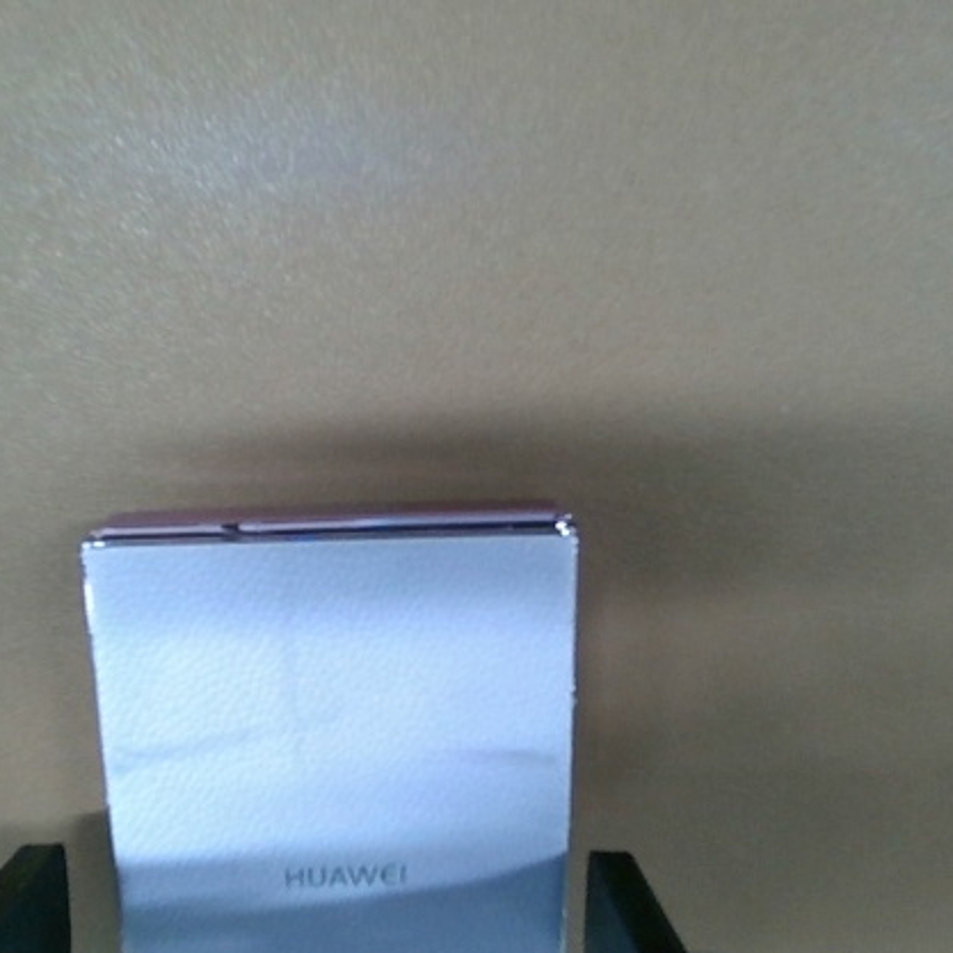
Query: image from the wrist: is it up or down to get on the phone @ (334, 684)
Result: up
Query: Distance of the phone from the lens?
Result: around 0.134 m
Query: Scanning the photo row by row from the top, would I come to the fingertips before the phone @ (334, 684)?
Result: no
